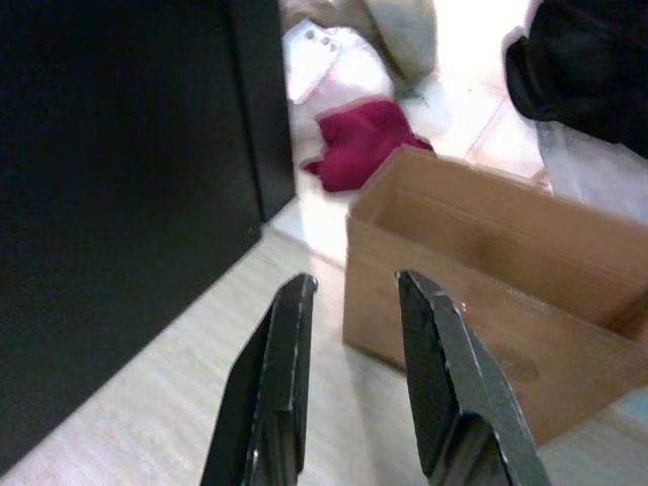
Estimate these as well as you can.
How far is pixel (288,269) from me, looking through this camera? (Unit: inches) 38.9 inches
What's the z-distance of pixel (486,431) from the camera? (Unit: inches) 2.5 inches
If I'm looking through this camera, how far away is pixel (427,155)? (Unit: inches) 25.8 inches
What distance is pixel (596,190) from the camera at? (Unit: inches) 31.3 inches
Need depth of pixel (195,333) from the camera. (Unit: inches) 34.6 inches
